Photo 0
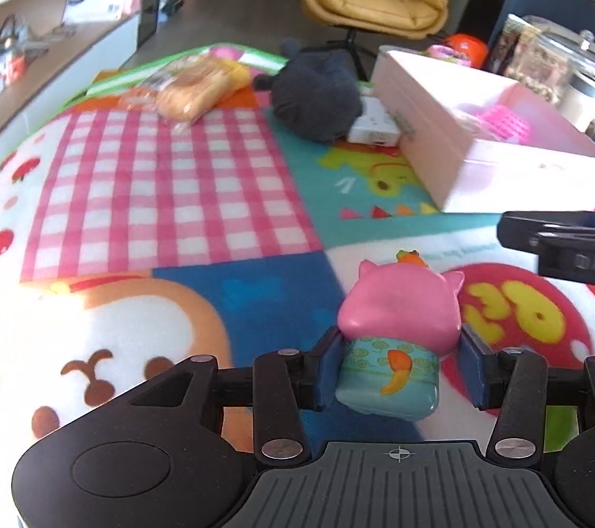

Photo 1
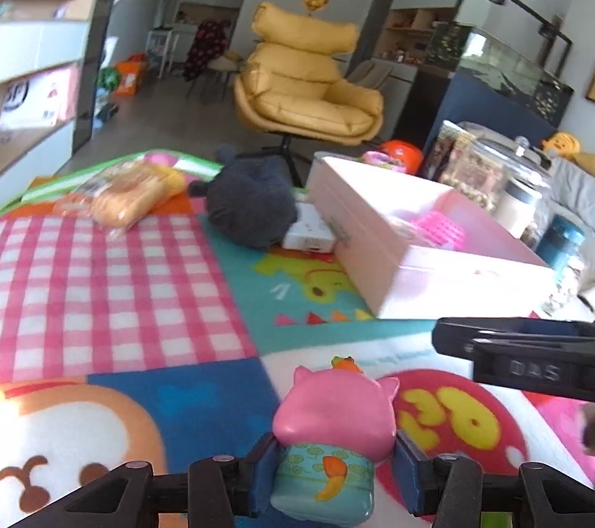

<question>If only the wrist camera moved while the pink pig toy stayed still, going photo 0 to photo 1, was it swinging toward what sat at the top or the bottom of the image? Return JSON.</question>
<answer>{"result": "the top"}</answer>
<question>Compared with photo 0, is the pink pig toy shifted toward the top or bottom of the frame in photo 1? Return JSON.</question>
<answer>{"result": "bottom"}</answer>
